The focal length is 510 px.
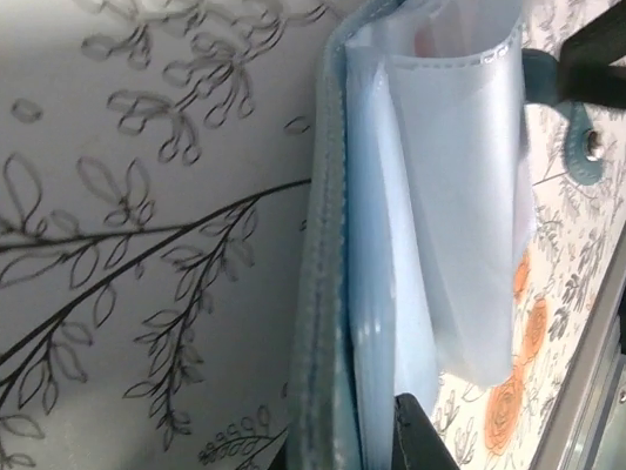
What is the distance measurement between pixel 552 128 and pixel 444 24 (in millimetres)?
133

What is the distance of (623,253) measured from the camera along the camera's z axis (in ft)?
1.137

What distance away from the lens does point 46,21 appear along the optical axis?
6.6 centimetres

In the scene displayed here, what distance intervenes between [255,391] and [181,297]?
0.027m

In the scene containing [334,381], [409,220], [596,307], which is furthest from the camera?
[596,307]

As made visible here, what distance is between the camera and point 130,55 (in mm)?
74

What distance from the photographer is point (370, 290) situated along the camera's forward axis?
0.077m

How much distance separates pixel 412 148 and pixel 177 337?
0.052 m

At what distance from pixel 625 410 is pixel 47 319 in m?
0.474

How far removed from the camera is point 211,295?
0.089 metres

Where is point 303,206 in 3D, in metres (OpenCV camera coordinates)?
(-0.002, -0.006, 0.104)

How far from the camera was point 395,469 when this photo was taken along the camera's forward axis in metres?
0.067

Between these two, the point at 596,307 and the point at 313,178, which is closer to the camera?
the point at 313,178

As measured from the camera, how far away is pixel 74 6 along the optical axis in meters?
0.068

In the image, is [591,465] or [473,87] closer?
[473,87]

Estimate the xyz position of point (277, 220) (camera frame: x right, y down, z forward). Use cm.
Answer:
(-0.7, -0.3, 9.9)

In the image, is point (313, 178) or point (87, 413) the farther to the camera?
point (313, 178)

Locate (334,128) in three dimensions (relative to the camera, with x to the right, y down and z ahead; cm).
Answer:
(0.4, -1.9, 9.0)

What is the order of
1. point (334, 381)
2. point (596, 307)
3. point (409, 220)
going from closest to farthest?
point (334, 381)
point (409, 220)
point (596, 307)

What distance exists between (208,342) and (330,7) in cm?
7.0

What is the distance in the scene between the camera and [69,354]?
0.073m

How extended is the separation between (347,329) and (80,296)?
3.8 centimetres

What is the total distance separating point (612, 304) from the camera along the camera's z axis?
333 mm
